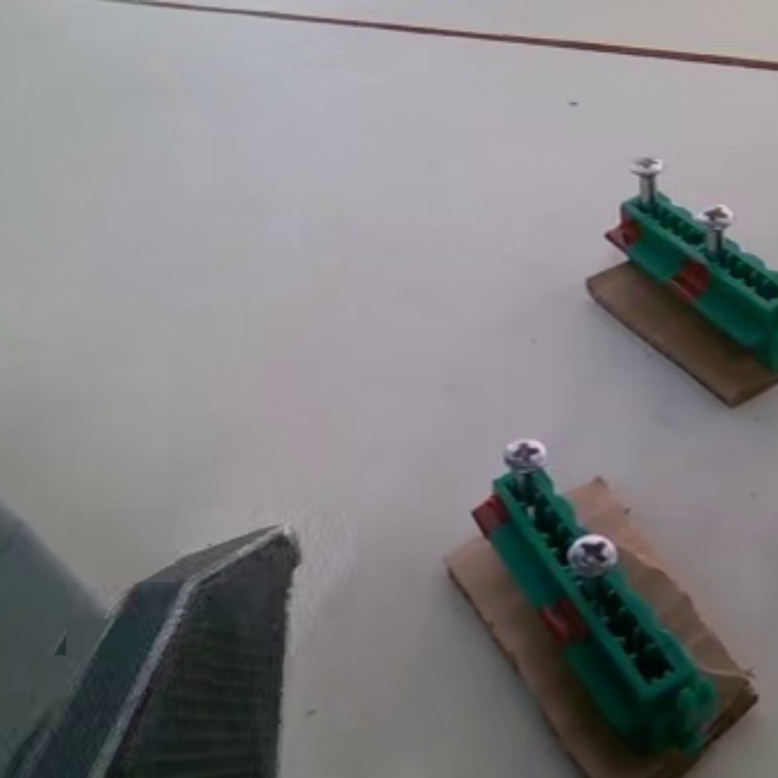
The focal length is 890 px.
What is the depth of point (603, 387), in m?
0.169
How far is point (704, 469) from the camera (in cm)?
15.2
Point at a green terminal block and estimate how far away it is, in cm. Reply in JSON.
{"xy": [647, 683], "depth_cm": 11.0}
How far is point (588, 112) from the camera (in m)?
0.223
